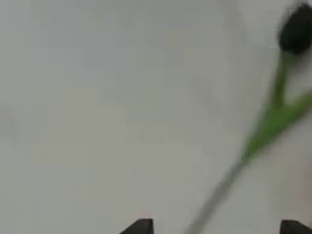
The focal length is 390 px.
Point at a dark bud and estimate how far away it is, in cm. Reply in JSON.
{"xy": [298, 26], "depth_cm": 34.1}
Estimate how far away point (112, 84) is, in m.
0.40
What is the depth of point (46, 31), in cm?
44.2
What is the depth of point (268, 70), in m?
0.37
